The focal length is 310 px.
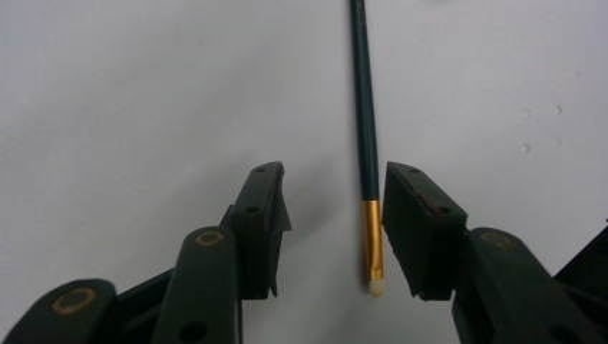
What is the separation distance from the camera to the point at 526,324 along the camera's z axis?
0.048 m

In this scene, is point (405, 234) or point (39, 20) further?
point (39, 20)

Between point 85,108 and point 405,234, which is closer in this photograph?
point 405,234

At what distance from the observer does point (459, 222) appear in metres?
0.071

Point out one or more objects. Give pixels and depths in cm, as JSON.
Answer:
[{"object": "thin green brush", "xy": [366, 135], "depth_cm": 13.3}]

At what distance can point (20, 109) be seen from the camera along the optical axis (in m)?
0.126

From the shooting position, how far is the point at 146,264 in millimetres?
134

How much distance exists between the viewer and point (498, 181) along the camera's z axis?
5.62 inches

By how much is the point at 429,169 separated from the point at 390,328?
0.250 ft

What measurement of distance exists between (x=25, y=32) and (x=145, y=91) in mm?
51

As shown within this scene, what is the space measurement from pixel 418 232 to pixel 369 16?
0.099m

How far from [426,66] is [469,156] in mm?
45

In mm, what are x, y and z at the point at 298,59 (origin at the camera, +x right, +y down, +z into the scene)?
(-2, -48, 133)

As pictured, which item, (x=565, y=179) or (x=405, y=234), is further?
(x=565, y=179)

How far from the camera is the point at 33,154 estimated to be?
0.127 metres

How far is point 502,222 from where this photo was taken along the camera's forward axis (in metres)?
0.144

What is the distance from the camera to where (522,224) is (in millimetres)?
145

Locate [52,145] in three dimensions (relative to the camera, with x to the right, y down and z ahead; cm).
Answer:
(-10.4, -1.1, 12.8)
